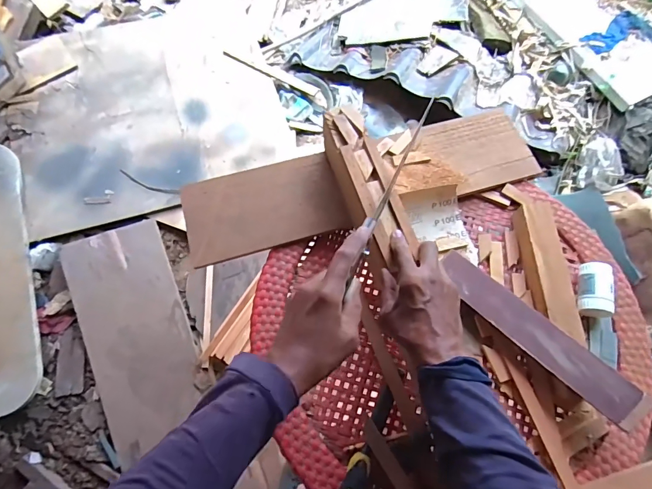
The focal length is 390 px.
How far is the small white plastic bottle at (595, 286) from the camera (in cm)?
59.8
